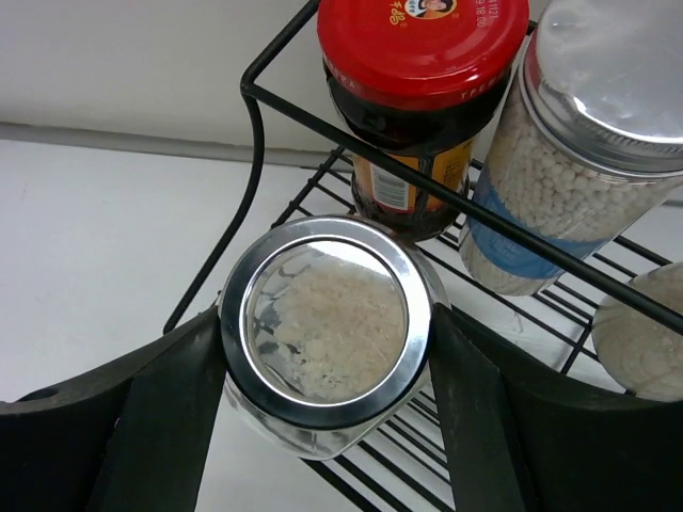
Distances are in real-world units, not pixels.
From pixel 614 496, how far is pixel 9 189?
24.01 inches

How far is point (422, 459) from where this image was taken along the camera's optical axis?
33.6cm

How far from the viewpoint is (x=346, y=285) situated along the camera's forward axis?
0.139m

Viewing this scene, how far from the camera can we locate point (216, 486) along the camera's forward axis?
0.350 metres

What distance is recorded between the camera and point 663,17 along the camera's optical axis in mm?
102

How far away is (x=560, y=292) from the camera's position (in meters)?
0.362

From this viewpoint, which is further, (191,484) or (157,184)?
(157,184)

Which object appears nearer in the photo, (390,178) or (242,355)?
(242,355)

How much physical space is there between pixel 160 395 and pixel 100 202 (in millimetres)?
438

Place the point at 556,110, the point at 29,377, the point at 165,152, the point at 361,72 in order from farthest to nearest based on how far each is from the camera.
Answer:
the point at 165,152, the point at 29,377, the point at 361,72, the point at 556,110

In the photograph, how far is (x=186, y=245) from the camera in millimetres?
426

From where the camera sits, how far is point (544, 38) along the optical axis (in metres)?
0.107

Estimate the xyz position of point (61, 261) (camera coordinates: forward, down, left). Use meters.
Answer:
(0.440, 0.003, 0.297)

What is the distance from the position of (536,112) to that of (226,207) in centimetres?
36.7

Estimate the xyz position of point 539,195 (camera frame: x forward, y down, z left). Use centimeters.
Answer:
(13.1, -2.0, -6.1)

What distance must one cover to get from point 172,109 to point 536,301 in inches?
15.70

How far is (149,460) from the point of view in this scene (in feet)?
0.289
